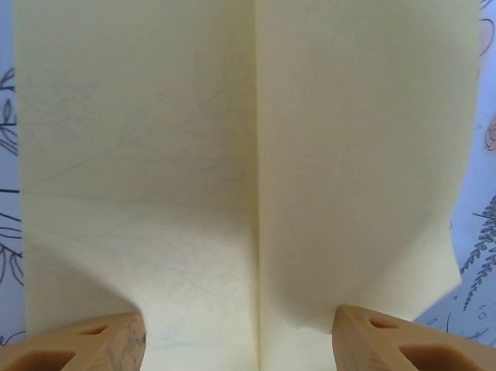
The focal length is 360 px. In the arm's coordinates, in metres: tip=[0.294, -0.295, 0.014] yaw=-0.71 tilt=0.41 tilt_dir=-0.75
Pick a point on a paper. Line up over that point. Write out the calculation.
Paper: pixel (367, 59)
Where the gripper would land: (221, 303)
Error right in the image ≈ 0.040 m
Error up in the image ≈ 0.063 m
Image right, in the arm's axes = (cos(yaw), sin(yaw)) = (cos(-0.71), sin(-0.71)) = (0.758, -0.652)
Image up, in the arm's axes = (-sin(yaw), cos(yaw)) = (0.652, 0.758)
Move = error right × image right + error up × image up = 0.040 × (0.758, -0.652) + 0.063 × (0.652, 0.758) = (0.071, 0.022) m
New position = tip + move = (0.294, -0.295) + (0.071, 0.022) = (0.365, -0.273) m
Distance to move = √(0.071² + 0.022²) = 0.074 m
Lined up to begin with (within 0.02 m)? 0.074 ≥ 0.02, so no
